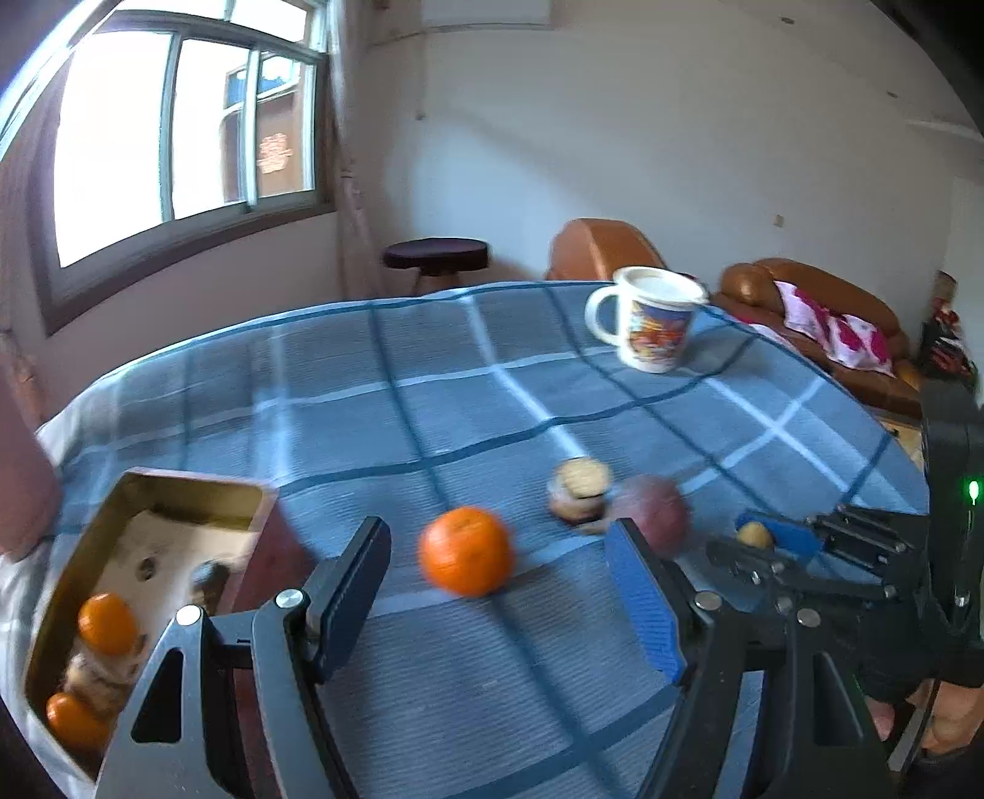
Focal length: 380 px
breadth of the orange	4.7 cm.
lens-to-orange distance	16.8 cm.
the tin box camera depth	18.0 cm.
